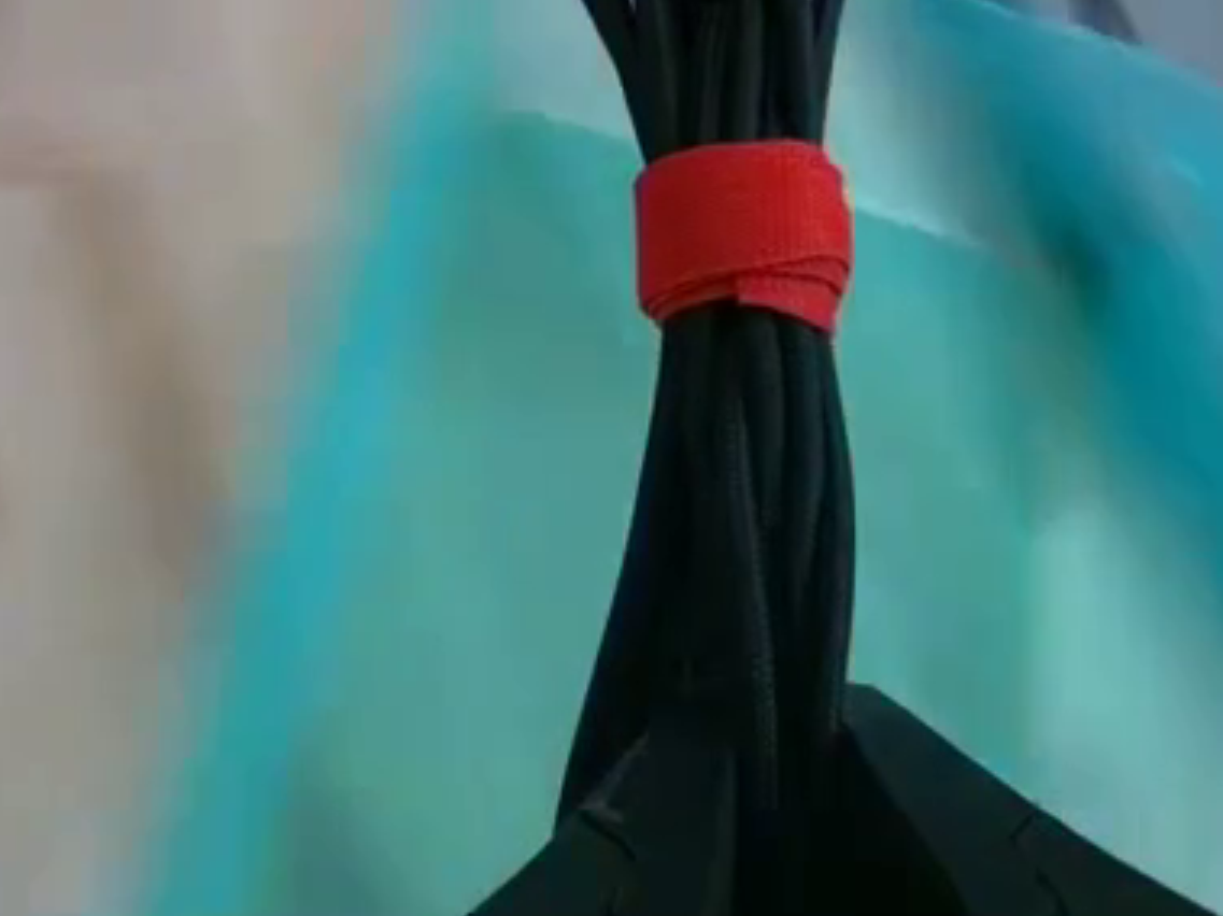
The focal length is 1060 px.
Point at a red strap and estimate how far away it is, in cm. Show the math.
Position in the image: (743, 237)
Edge pixels: (637, 235), (850, 235)
Span in the image = 850 - 637 = 213 px
True span ≈ 2.0 cm
Distance = focal length · true span / span in the image = 1060 · 2.0 / 213 = 10.0 cm
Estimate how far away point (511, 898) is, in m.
0.065
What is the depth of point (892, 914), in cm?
7.8
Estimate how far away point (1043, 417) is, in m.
0.285
